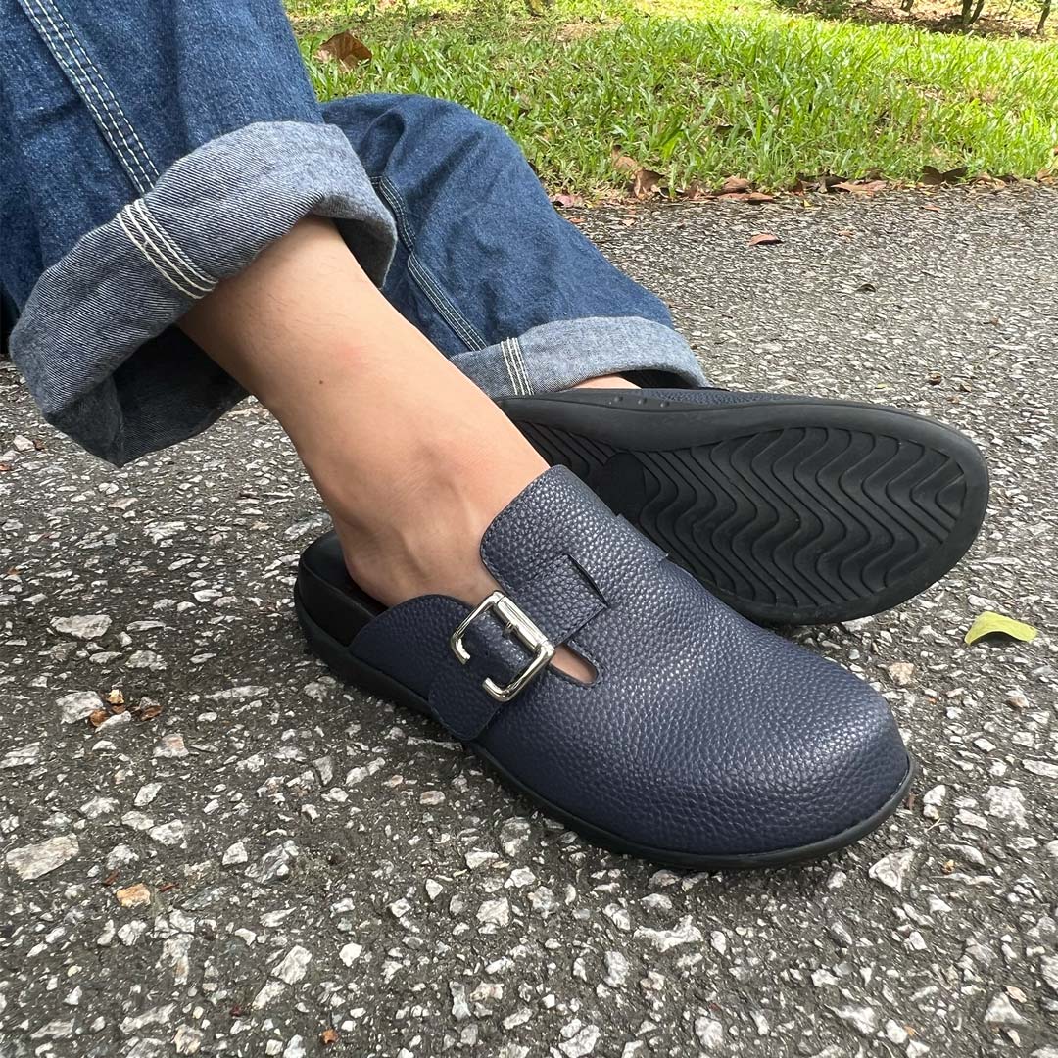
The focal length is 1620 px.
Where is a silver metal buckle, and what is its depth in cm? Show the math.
Pixel: (519, 631)
Edges: (481, 601), (530, 682)
Size in the image = √((530 - 481)² + (682 - 601)²) = 95 px
True size ≈ 3.7 cm
Distance = focal length · true size / size in the image = 1620 · 3.7 / 95 = 63.1 cm
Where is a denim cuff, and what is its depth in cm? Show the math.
Pixel: (172, 271)
Edges: (42, 410), (341, 131)
Size in the image = √((341 - 42)² + (410 - 131)²) = 409 px
True size ≈ 15.6 cm
Distance = focal length · true size / size in the image = 1620 · 15.6 / 409 = 61.8 cm
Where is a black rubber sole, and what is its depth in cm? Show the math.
Pixel: (569, 820)
Edges: (299, 621), (828, 854)
Size in the image = √((828 - 299)² + (854 - 621)²) = 578 px
True size ≈ 22.5 cm
Distance = focal length · true size / size in the image = 1620 · 22.5 / 578 = 63.1 cm
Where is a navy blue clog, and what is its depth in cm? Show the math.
Pixel: (650, 700)
Edges: (304, 556), (896, 802)
Size in the image = √((896 - 304)² + (802 - 556)²) = 641 px
True size ≈ 25.0 cm
Distance = focal length · true size / size in the image = 1620 · 25.0 / 641 = 63.2 cm
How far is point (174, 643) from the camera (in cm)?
76.8
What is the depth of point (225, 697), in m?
0.726
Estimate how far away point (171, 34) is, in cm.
61.0
